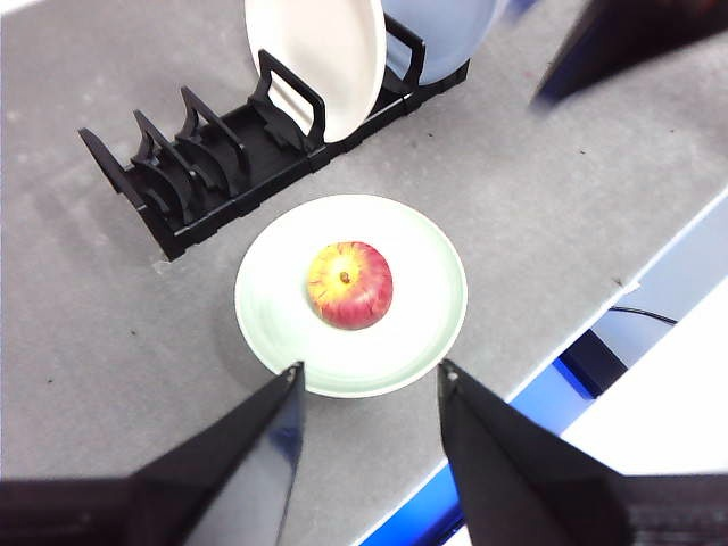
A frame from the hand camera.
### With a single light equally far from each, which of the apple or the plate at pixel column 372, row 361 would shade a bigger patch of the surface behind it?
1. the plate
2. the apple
1

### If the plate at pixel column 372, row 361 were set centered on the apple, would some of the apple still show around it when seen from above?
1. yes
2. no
2

